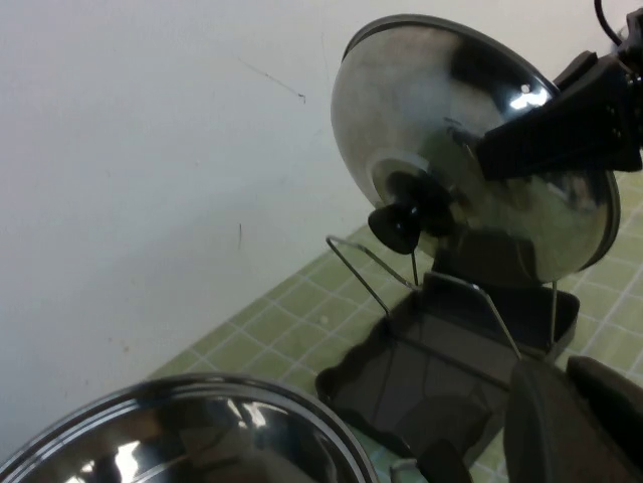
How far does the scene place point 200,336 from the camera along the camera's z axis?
2.102 ft

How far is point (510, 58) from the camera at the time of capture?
1.016ft

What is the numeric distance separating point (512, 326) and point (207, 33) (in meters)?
0.390

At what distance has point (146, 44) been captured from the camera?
0.490 meters

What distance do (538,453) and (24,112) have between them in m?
0.454

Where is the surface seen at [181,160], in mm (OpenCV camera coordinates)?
(-123, -80, 550)

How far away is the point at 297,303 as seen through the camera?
2.253ft

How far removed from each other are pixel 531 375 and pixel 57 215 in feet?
1.521

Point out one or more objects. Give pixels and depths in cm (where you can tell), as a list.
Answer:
- lid (442,131)
- rack (402,375): 56.4 cm

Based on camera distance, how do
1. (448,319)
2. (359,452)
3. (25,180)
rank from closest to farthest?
(359,452) → (25,180) → (448,319)

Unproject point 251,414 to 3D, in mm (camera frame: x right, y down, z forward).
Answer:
(-44, 111, 409)

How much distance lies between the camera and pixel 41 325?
0.517 metres

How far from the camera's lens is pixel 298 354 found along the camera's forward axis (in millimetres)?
616

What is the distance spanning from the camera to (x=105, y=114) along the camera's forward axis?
48.9 cm

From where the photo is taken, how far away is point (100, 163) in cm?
50.0

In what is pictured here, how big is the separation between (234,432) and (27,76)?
29.2cm

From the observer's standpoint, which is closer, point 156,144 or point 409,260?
point 156,144

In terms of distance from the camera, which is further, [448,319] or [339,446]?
[448,319]
